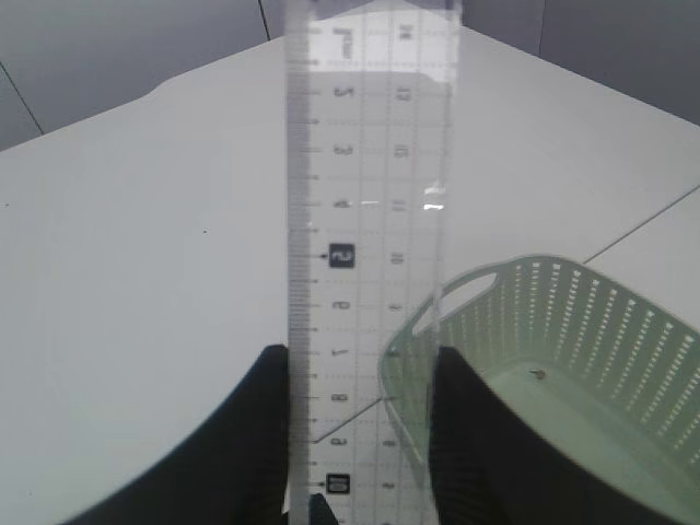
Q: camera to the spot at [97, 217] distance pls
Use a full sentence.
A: The picture puts the spot at [97, 217] at a depth of 22.2 in.
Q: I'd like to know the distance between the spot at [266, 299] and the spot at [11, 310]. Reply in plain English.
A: Straight-line distance, the spot at [266, 299] to the spot at [11, 310]: 9.1 in.
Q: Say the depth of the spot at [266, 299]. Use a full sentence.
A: The range from the camera to the spot at [266, 299] is 17.9 in.
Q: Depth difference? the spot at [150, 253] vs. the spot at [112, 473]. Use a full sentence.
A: The depth gap between the spot at [112, 473] and the farther spot at [150, 253] is 5.9 in.
